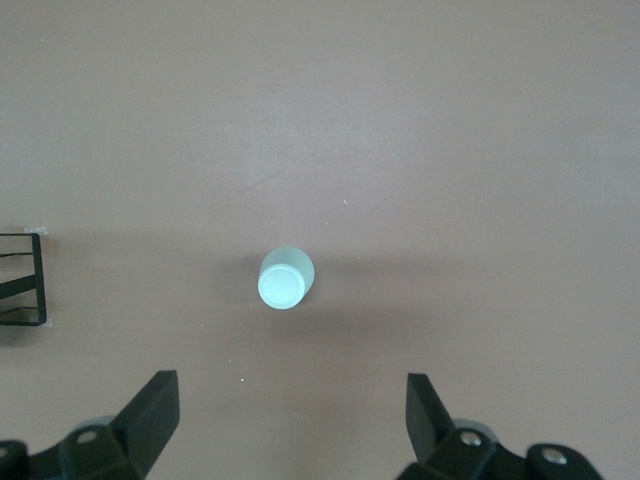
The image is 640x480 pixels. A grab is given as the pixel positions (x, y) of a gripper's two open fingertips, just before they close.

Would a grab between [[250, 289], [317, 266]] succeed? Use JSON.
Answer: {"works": true}

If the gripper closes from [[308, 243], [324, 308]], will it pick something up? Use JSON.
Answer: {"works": false, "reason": "slips"}

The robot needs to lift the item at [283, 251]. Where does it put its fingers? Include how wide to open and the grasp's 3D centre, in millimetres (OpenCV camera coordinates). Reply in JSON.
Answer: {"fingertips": [[256, 266], [314, 288]], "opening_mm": 79, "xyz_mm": [-47, 45, 489]}

